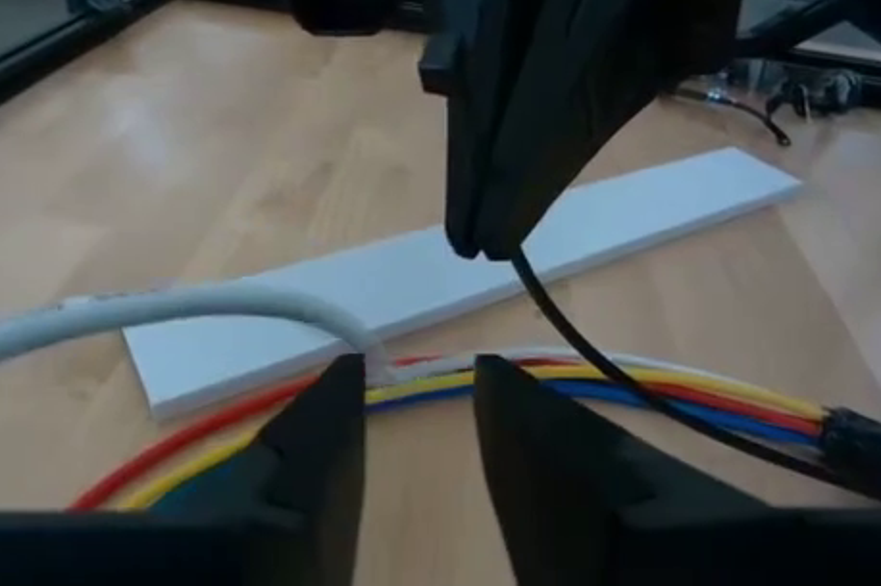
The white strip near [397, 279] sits 17 centimetres from the gripper's fingertips.
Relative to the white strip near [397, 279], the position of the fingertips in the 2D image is lower.
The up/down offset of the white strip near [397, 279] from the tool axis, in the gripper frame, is 4 centimetres down.
